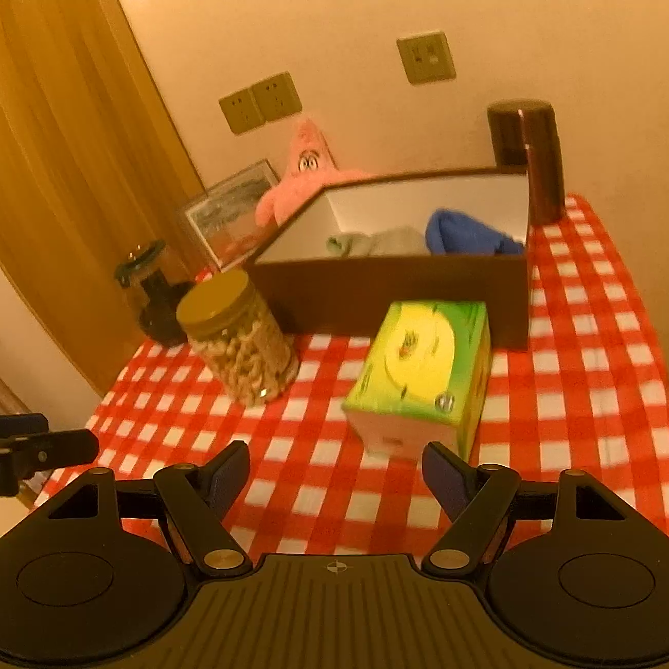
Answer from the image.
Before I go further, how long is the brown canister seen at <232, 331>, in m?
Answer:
Estimated 0.160 m.
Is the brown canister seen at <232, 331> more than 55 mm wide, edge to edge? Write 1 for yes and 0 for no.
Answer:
1
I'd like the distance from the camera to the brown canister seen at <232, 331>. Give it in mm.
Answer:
About 399 mm.
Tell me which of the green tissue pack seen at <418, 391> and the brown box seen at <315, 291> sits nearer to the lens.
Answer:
The green tissue pack is nearer the lens.
